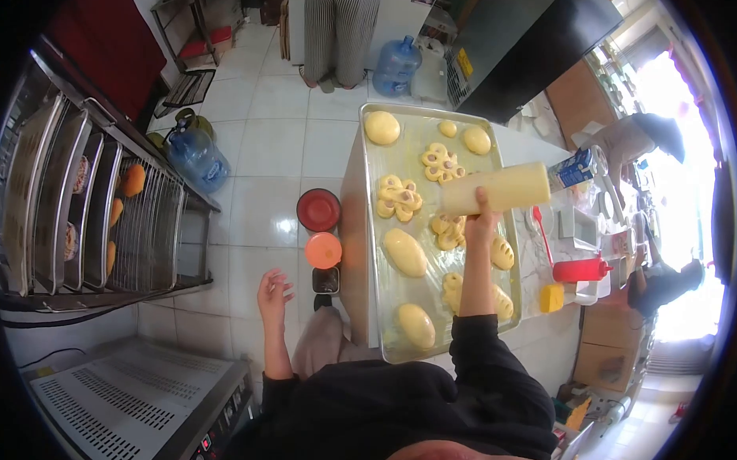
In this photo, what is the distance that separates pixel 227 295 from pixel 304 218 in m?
0.60

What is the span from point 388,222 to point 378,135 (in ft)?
0.66

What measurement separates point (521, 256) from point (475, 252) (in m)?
0.31

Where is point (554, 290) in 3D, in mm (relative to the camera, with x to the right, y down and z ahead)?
(547, 179, 543)

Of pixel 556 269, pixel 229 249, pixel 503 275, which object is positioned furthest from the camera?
pixel 229 249

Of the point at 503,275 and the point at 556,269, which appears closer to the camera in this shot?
the point at 503,275

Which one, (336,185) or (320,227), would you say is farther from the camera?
(336,185)

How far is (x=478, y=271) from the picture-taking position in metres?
0.39

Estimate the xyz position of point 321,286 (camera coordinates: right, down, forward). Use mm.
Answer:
(-227, 274, 1140)

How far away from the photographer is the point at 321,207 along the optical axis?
113.9 cm

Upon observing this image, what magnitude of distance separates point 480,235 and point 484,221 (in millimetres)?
27

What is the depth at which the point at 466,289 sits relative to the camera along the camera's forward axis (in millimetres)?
409

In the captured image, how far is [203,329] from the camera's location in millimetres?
1033

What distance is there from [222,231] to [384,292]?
1.06 meters

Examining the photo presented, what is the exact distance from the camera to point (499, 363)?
27.8cm

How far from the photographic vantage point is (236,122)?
4.033ft

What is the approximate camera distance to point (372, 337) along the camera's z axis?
0.47 meters

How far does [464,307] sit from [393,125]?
420 mm

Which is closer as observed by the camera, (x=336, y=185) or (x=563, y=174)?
(x=563, y=174)

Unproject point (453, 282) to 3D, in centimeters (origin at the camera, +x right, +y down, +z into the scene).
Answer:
(19.2, 11.9, 51.5)

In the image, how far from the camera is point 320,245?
3.165 feet

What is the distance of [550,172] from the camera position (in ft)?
2.02

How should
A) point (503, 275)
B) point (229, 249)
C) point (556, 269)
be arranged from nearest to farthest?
point (503, 275) < point (556, 269) < point (229, 249)
